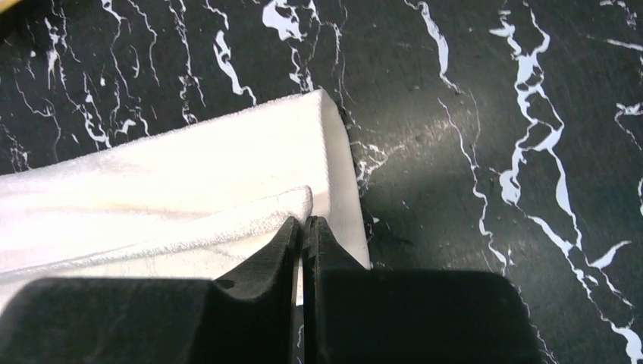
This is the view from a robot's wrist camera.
### What is the direct line distance between the surface at x=338, y=202 and the surface at x=594, y=237? [centimetres]
15.1

### Report the depth value at the surface at x=594, y=237. [centimetres]
18.8

### Which is farther away in this picture, the surface at x=491, y=238 or the surface at x=258, y=39?
surface at x=258, y=39

